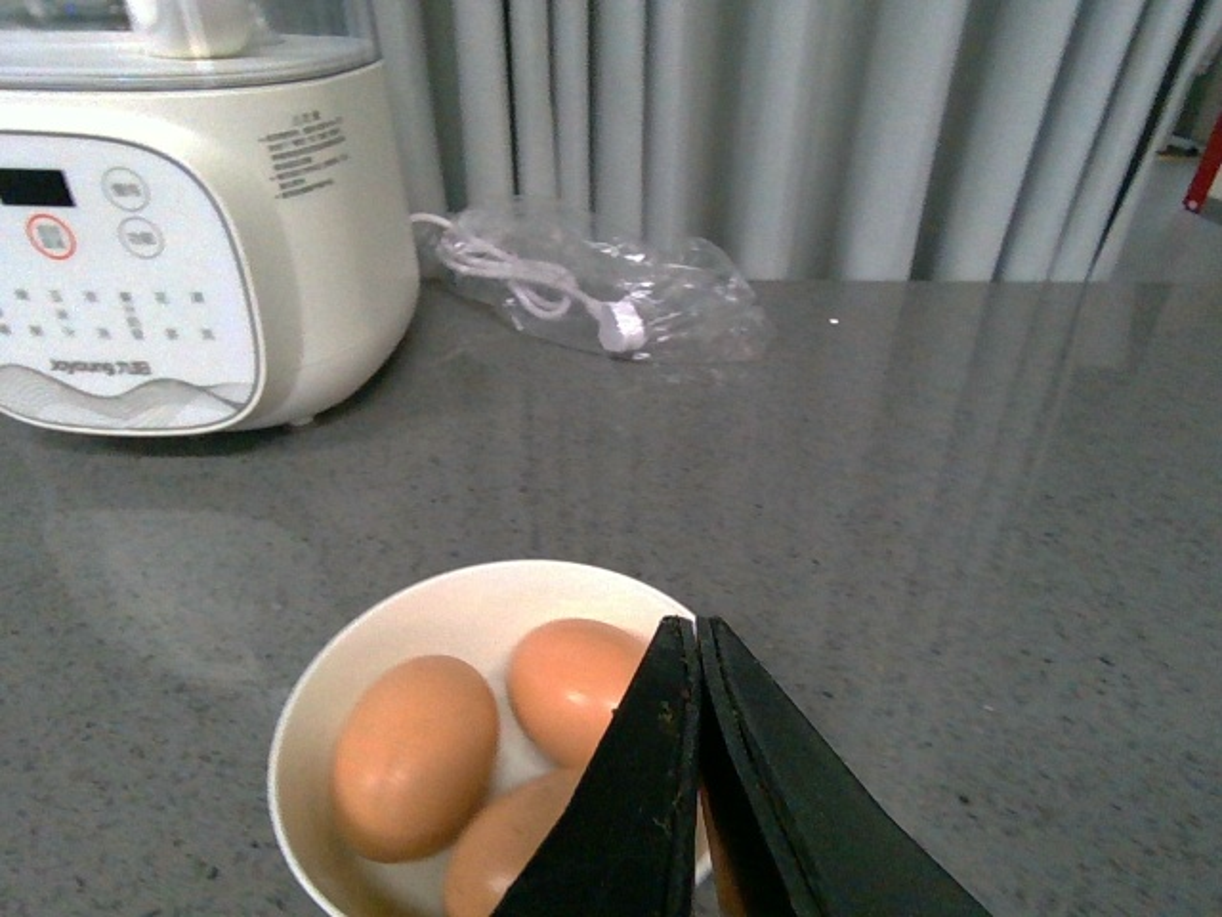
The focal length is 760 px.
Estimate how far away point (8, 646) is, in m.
0.27
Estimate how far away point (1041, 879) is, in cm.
19.8
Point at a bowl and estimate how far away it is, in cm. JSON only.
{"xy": [472, 612], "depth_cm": 22.7}
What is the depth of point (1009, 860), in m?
0.20
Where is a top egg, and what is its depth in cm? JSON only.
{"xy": [575, 663], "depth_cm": 20.4}
